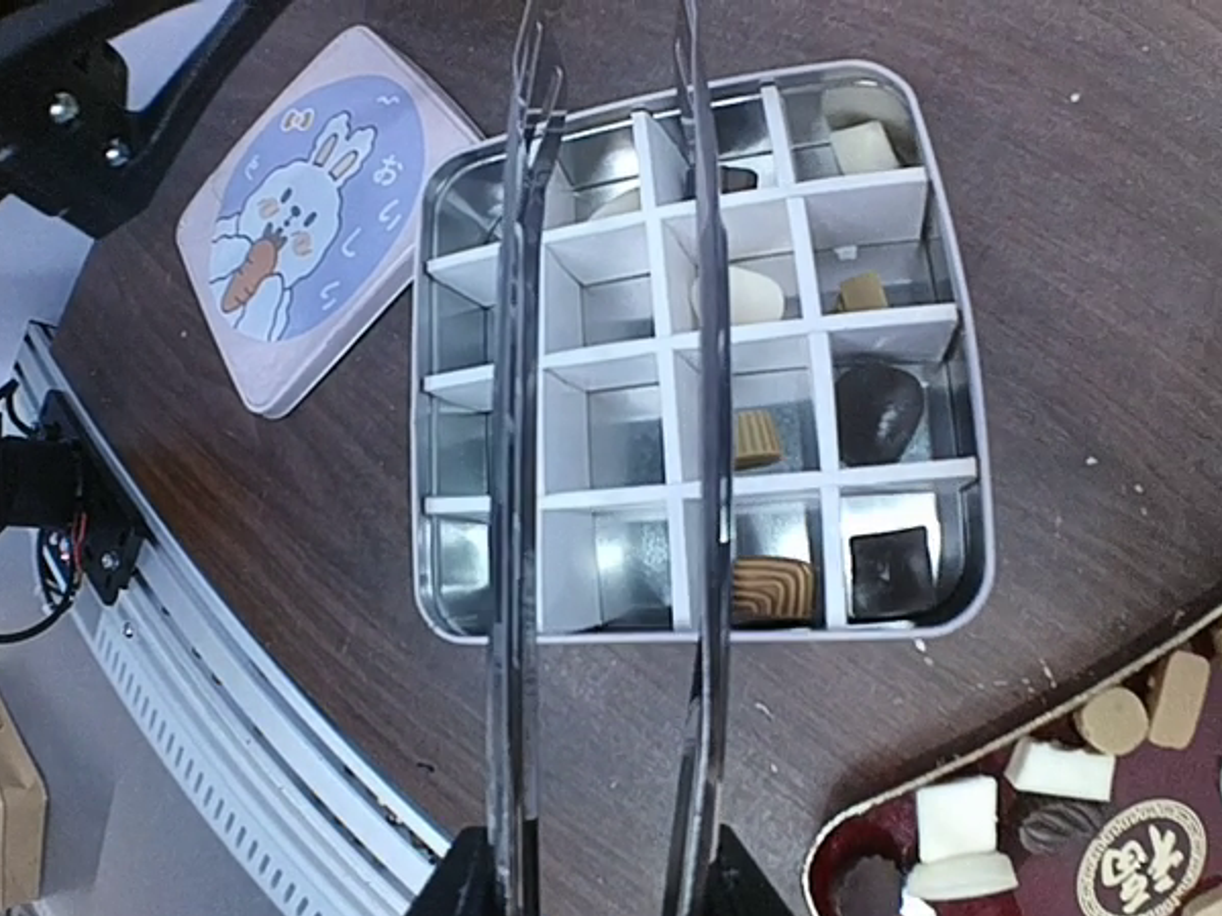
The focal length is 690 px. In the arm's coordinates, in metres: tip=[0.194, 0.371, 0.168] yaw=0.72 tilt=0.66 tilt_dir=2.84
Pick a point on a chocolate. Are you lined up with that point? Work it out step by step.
Chocolate: pixel (1053, 825)
Where the gripper would land if it went straight down: (761, 687)
Error right in the picture ≈ 0.106 m
Error up in the picture ≈ -0.052 m
Picture right, in the arm's axes = (cos(yaw), sin(yaw)) = (cos(0.72), sin(0.72)) = (0.752, 0.659)
Picture up, in the arm's axes = (-sin(yaw), cos(yaw)) = (-0.659, 0.752)
Move = error right × picture right + error up × picture up = 0.106 × (0.752, 0.659) + (-0.052) × (-0.659, 0.752) = (0.114, 0.031) m
New position = tip + move = (0.194, 0.371) + (0.114, 0.031) = (0.308, 0.402) m
Distance to move = √(0.114² + 0.031²) = 0.118 m
Lined up (within 0.02 m)? 0.118 ≥ 0.02, so no
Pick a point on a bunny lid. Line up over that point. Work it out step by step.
Bunny lid: pixel (296, 239)
Where the gripper would land if it went straight down: (761, 687)
Error right in the picture ≈ -0.226 m
Error up in the picture ≈ 0.221 m
Picture right, in the arm's axes = (cos(yaw), sin(yaw)) = (cos(0.72), sin(0.72)) = (0.752, 0.659)
Picture up, in the arm's axes = (-sin(yaw), cos(yaw)) = (-0.659, 0.752)
Move = error right × picture right + error up × picture up = -0.226 × (0.752, 0.659) + 0.221 × (-0.659, 0.752) = (-0.316, 0.017) m
New position = tip + move = (0.194, 0.371) + (-0.316, 0.017) = (-0.122, 0.388) m
Distance to move = √((-0.316)² + 0.017²) = 0.316 m
Already lined up (within 0.02 m)? 0.316 ≥ 0.02, so no
